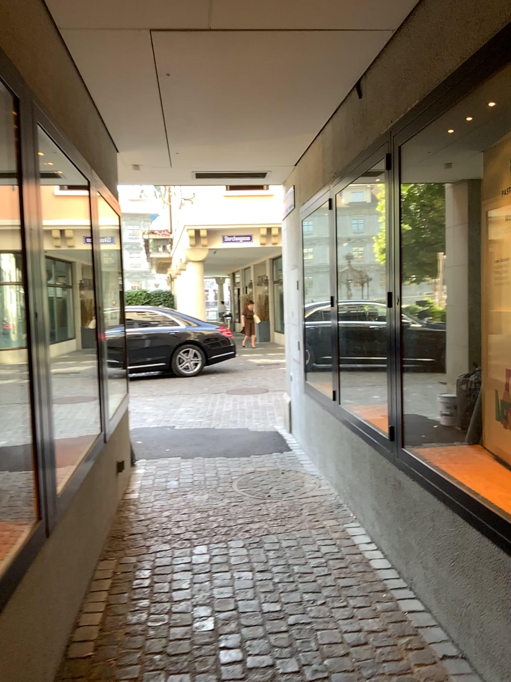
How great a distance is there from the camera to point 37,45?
213 centimetres

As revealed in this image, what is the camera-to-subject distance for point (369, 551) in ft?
10.1

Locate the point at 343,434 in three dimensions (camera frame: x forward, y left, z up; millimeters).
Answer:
(3766, -574, -630)

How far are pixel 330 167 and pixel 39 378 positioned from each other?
8.27 feet

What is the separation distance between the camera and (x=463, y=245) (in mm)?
2771

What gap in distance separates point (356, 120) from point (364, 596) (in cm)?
253

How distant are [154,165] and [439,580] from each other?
3991mm

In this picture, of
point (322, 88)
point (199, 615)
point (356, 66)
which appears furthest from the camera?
point (322, 88)

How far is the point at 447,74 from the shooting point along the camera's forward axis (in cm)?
211

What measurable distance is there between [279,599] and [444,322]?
1539 millimetres

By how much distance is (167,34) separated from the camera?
2557mm

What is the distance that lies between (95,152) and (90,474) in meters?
1.87

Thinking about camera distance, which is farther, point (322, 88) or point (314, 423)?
point (314, 423)

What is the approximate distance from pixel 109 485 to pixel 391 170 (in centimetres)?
242

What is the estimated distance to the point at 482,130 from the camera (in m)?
2.59

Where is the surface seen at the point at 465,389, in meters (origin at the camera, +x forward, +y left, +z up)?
(2.79, -1.02, -0.24)

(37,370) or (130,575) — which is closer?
(37,370)

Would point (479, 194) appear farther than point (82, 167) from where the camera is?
No

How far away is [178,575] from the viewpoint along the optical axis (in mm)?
2900

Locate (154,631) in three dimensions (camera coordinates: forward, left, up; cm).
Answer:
(243, 44, -124)

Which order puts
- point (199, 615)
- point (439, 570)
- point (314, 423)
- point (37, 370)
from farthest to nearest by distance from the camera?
point (314, 423), point (199, 615), point (439, 570), point (37, 370)

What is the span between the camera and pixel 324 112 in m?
3.60

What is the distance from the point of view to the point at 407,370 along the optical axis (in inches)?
111
